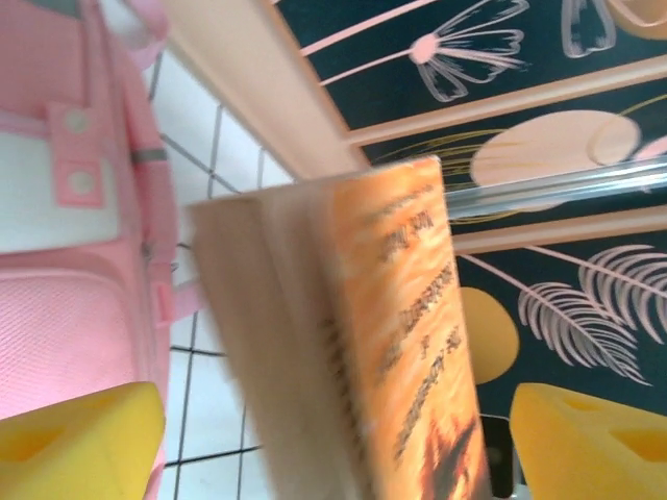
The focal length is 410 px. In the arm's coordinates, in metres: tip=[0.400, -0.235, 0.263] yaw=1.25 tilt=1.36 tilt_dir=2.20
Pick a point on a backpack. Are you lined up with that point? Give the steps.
Backpack: at (89, 304)
Where the gripper would land if lowered straight down: (337, 402)
Gap right in the picture ≈ 0.053 m (measured parallel to the ground, though from here the point appears left of the landing spot)
Gap up in the picture ≈ 0.059 m
Picture right, in the arm's axes = (cos(yaw), sin(yaw)) = (cos(1.25), sin(1.25)) = (0.315, 0.949)
Picture up, in the arm's axes = (-sin(yaw), cos(yaw)) = (-0.949, 0.315)
Move = gap right × picture right + gap up × picture up = 0.053 × (0.315, 0.949) + 0.059 × (-0.949, 0.315) = (-0.039, 0.069) m
New position = tip + move = (0.400, -0.235) + (-0.039, 0.069) = (0.361, -0.166) m
Distance to move = √((-0.039)² + 0.069²) = 0.079 m
Lined up (within 0.02 m)? 0.079 ≥ 0.02, so no
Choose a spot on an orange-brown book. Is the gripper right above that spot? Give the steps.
Orange-brown book: at (329, 280)
Where the gripper would land if lowered straight down: (337, 402)
Gap right in the picture ≈ -0.022 m
Gap up in the picture ≈ 0.020 m
Picture right, in the arm's axes = (cos(yaw), sin(yaw)) = (cos(1.25), sin(1.25)) = (0.315, 0.949)
Picture up, in the arm's axes = (-sin(yaw), cos(yaw)) = (-0.949, 0.315)
Move = gap right × picture right + gap up × picture up = -0.022 × (0.315, 0.949) + 0.020 × (-0.949, 0.315) = (-0.026, -0.015) m
New position = tip + move = (0.400, -0.235) + (-0.026, -0.015) = (0.374, -0.250) m
Distance to move = √((-0.026)² + (-0.015)²) = 0.030 m
Lined up (within 0.02 m)? 0.030 ≥ 0.02, so no
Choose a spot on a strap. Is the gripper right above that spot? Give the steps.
Strap: at (153, 47)
Where the gripper would land if lowered straight down: (337, 402)
Gap right in the picture ≈ 0.103 m (measured parallel to the ground, though from here the point appears left of the landing spot)
Gap up in the picture ≈ 0.352 m
Picture right, in the arm's axes = (cos(yaw), sin(yaw)) = (cos(1.25), sin(1.25)) = (0.315, 0.949)
Picture up, in the arm's axes = (-sin(yaw), cos(yaw)) = (-0.949, 0.315)
Move = gap right × picture right + gap up × picture up = 0.103 × (0.315, 0.949) + 0.352 × (-0.949, 0.315) = (-0.302, 0.209) m
New position = tip + move = (0.400, -0.235) + (-0.302, 0.209) = (0.098, -0.026) m
Distance to move = √((-0.302)² + 0.209²) = 0.367 m
Lined up (within 0.02 m)? 0.367 ≥ 0.02, so no
